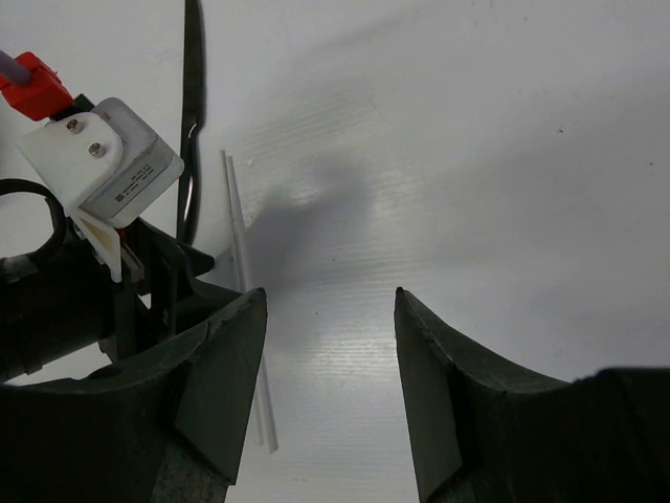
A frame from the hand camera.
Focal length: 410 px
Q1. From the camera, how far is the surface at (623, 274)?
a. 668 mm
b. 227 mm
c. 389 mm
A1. b. 227 mm

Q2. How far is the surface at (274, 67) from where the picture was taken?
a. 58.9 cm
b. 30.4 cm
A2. b. 30.4 cm

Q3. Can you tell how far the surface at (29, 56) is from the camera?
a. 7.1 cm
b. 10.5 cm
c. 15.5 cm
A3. c. 15.5 cm

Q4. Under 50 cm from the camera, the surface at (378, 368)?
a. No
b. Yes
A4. b. Yes

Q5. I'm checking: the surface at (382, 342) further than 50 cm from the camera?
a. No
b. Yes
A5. a. No

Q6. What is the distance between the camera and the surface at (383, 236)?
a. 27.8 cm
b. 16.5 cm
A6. a. 27.8 cm

